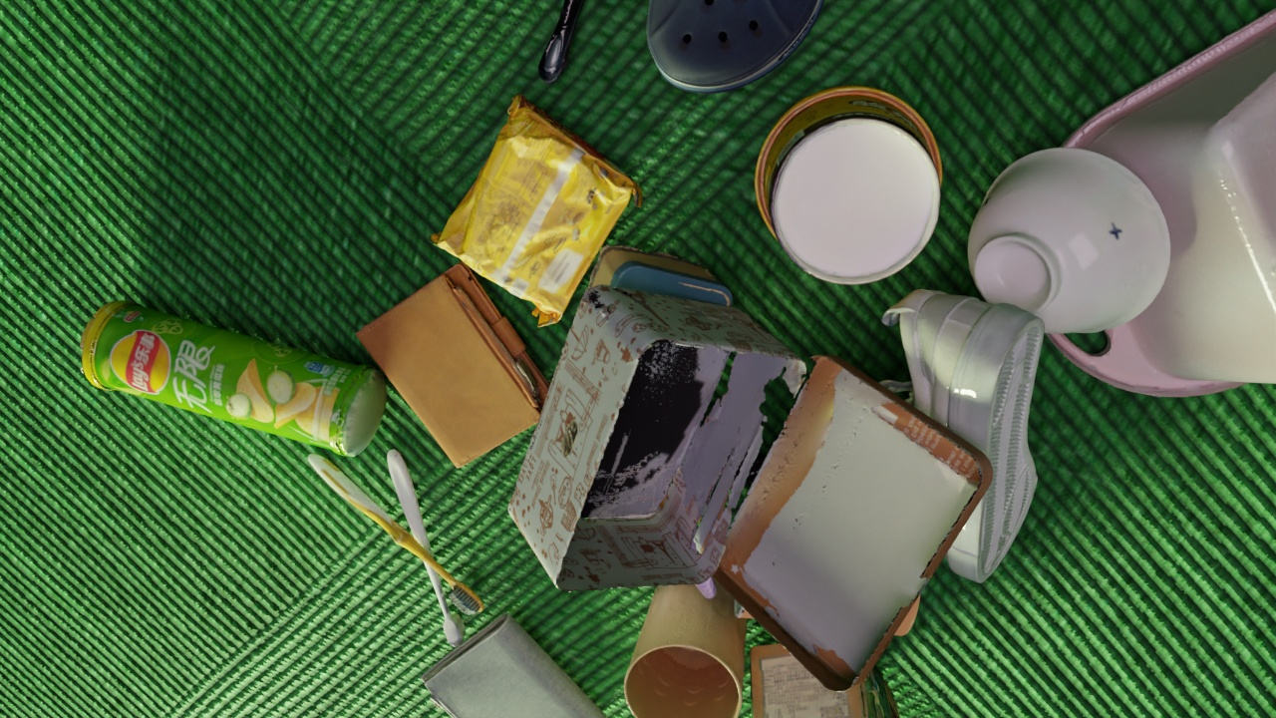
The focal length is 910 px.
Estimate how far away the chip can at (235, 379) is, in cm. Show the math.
Opposite edges: (82, 337), (382, 418)
Physical size across the line of sight ≈ 23.8 cm
Size in the image = √((382 − 82)² + (418 − 337)²) = 311 px
Depth = focal length × physical size ÷ size in the image = 910 × 23.8 ÷ 311 = 69.6 cm
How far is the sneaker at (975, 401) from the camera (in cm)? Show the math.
Opposite edges: (915, 290), (992, 572)
Physical size across the line of sight ≈ 19.0 cm
Size in the image = √((992 − 915)² + (572 − 290)²) = 292 px
Depth = focal length × physical size ÷ size in the image = 910 × 19.0 ÷ 292 = 59.2 cm
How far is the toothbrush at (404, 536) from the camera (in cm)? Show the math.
Opposite edges: (310, 453), (479, 613)
Physical size across the line of sight ≈ 18.9 cm
Size in the image = √((479 − 310)² + (613 − 453)²) = 233 px
Depth = focal length × physical size ÷ size in the image = 910 × 18.9 ÷ 233 = 73.8 cm
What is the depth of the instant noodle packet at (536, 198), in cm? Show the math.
Opposite edges: (584, 142), (488, 281)
Physical size across the line of sight ≈ 11.7 cm
Size in the image = √((584 − 488)² + (281 − 142)²) = 169 px
Depth = focal length × physical size ÷ size in the image = 910 × 11.7 ÷ 169 = 63.0 cm
